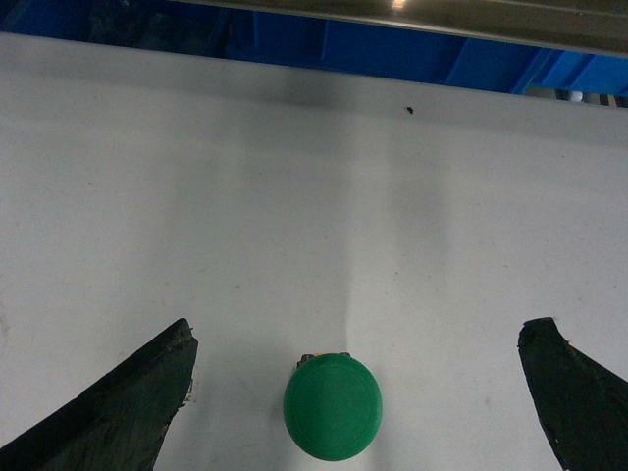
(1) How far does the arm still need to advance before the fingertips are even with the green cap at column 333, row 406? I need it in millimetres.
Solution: 18 millimetres
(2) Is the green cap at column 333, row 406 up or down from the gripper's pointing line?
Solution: down
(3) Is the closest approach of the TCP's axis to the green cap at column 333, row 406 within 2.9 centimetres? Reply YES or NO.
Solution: NO
